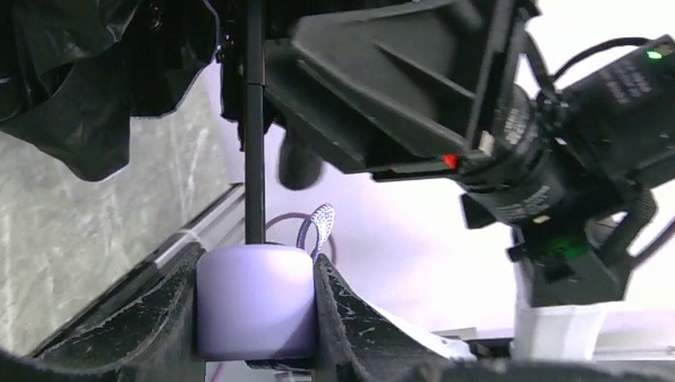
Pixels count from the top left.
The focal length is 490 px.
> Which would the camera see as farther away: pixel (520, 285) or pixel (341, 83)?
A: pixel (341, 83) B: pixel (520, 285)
B
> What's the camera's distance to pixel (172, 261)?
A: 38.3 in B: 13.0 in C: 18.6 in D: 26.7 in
C
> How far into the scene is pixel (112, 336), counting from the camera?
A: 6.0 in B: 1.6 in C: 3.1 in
C
